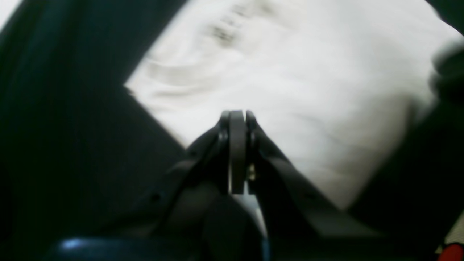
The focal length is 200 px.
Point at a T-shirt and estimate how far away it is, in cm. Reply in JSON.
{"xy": [289, 72], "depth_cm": 17.2}
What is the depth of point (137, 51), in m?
0.22
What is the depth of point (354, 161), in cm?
14.9
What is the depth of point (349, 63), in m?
0.16
